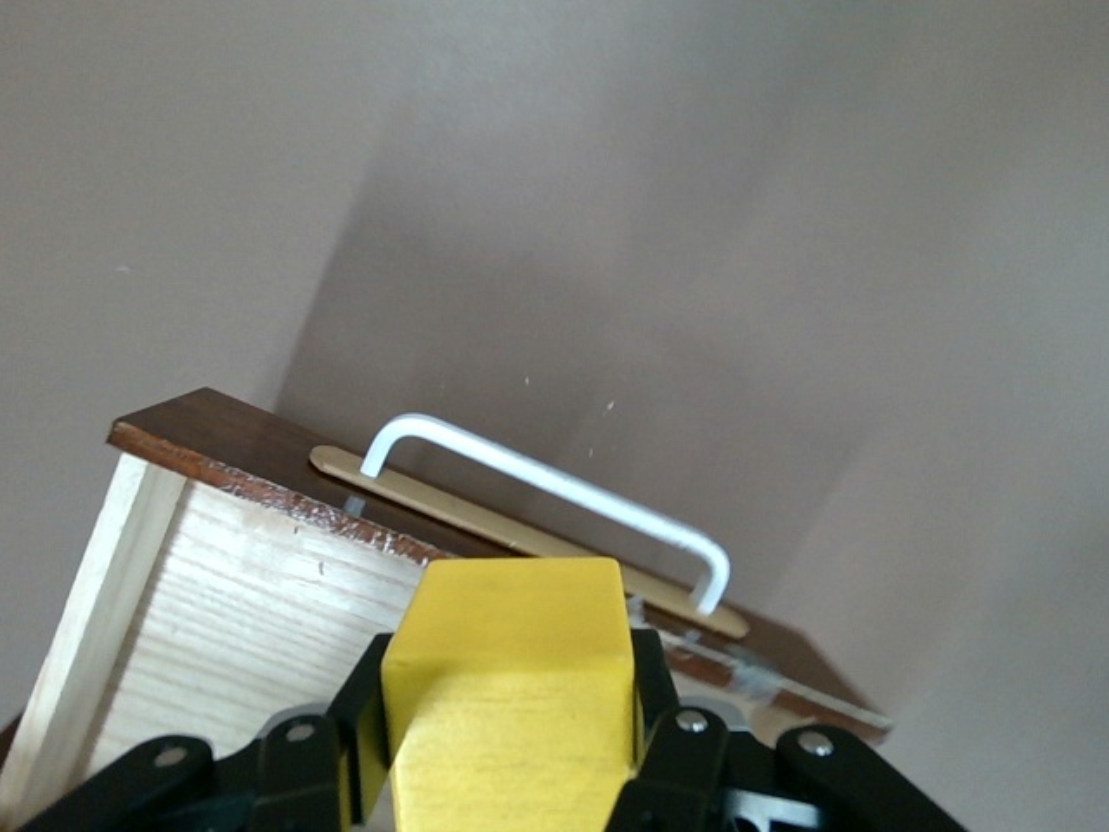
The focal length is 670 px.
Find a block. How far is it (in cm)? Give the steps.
Position in the image: (510, 666)
Endpoints: (385, 695), (633, 695)
Span in the image = 633 - 385 = 248 px
True span ~ 4.7 cm
Depth = focal length * true span / span in the image = 670 * 4.7 / 248 = 12.7 cm
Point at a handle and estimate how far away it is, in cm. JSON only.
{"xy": [418, 425], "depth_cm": 27.0}
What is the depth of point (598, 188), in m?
0.388
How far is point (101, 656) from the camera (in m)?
0.283
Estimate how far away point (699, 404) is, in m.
0.428
